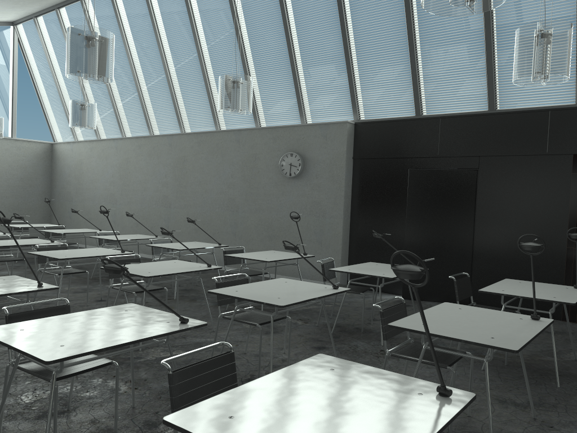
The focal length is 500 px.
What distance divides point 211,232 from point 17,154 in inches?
239

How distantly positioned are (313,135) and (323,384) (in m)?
6.25

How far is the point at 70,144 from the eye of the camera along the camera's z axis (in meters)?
12.2

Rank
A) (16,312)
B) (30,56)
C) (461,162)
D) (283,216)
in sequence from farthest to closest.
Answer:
(30,56), (283,216), (461,162), (16,312)

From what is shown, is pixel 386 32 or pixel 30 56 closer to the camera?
pixel 386 32

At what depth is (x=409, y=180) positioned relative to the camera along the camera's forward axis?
685 cm

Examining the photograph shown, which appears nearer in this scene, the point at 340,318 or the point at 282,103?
the point at 340,318

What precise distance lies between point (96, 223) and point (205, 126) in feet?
12.9

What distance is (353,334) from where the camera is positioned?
5070 millimetres

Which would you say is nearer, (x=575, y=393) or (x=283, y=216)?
(x=575, y=393)

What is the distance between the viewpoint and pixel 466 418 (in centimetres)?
319

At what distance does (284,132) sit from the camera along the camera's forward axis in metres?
8.19

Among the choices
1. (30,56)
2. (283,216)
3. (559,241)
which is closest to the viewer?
(559,241)

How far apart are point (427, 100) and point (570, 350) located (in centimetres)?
366

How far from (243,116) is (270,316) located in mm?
6059

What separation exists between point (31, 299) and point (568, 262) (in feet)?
21.2

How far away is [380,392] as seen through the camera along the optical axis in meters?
1.85

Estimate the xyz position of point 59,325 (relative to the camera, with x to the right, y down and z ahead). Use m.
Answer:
(-1.19, 0.56, 2.59)

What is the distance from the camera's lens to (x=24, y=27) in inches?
471

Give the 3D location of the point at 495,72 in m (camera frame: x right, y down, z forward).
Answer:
(2.60, -1.81, 6.28)

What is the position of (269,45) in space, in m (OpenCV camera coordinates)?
(-0.31, -2.77, 8.12)

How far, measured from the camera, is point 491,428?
259cm

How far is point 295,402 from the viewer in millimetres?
1735
